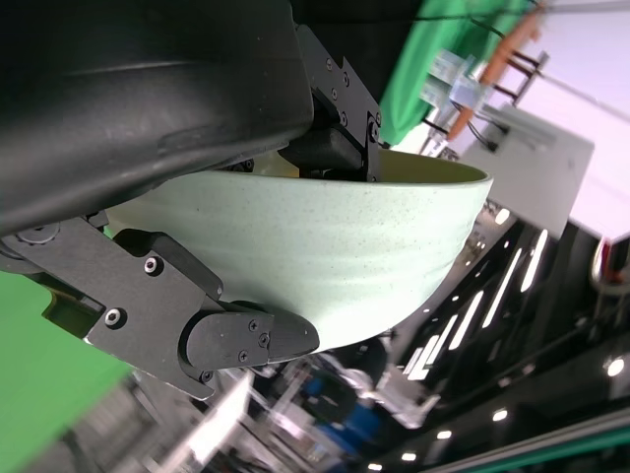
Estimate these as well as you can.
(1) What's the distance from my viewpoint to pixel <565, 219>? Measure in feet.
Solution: 3.5 ft.
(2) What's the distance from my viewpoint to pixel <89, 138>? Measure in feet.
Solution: 0.2 ft.
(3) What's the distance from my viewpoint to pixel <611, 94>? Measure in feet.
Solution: 5.0 ft.
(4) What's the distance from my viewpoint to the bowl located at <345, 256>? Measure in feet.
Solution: 0.4 ft.
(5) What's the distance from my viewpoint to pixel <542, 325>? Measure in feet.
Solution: 14.9 ft.
